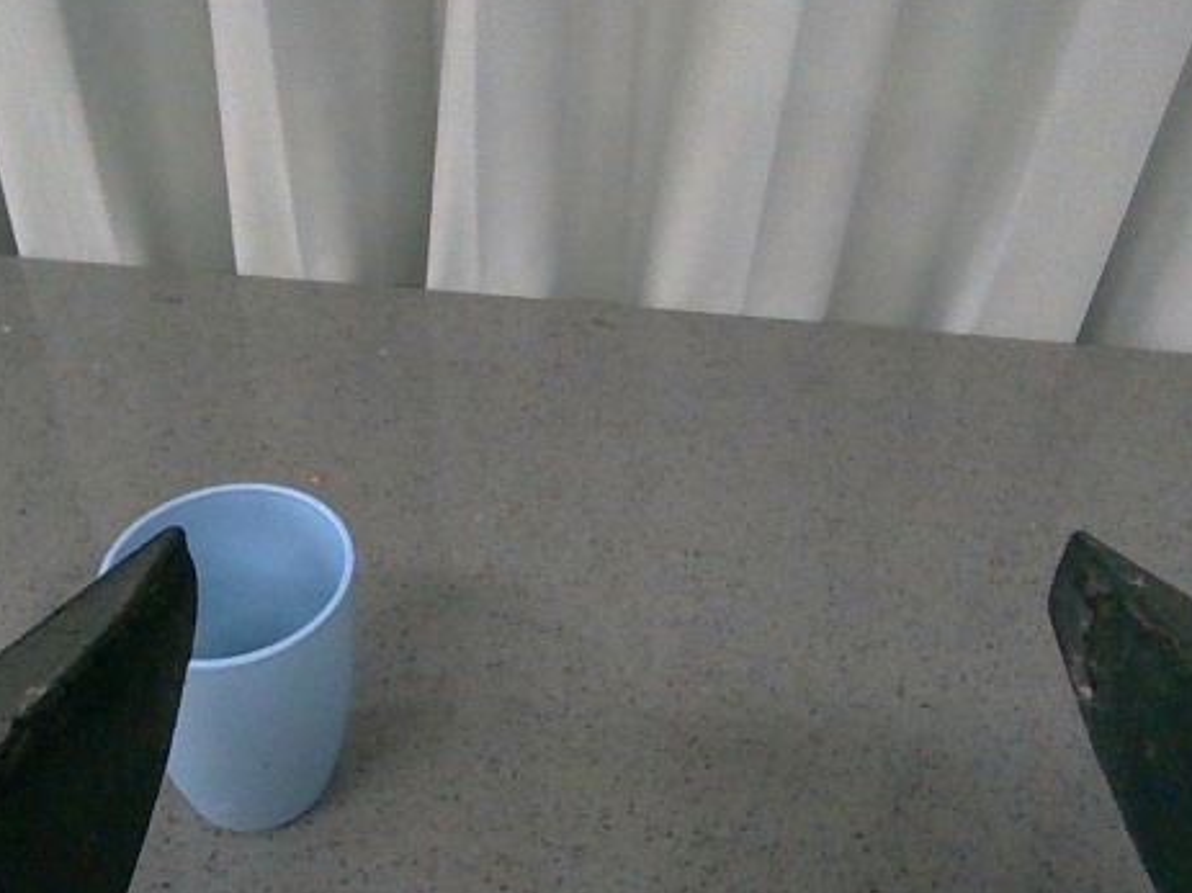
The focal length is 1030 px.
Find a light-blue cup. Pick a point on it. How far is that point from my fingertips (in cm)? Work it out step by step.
Where the fingertips would meet: pixel (609, 568), depth ~ 10.2 cm
Light-blue cup: pixel (271, 670), depth ~ 29.3 cm
Forward = object depth - fingertip depth = 29.3 - 10.2 = 19.1 cm
Right of the fingertips ~ -8.0 cm
Down from the fingertips ~ 7.0 cm
Straight-line distance = sqrt(forward**2 + right**2 + down**2) = sqrt(19.1**2 + (-8.0)**2 + 7.0**2) = 21.9 cm
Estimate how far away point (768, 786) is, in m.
0.372
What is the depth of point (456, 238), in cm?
65.0
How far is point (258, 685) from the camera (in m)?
0.293
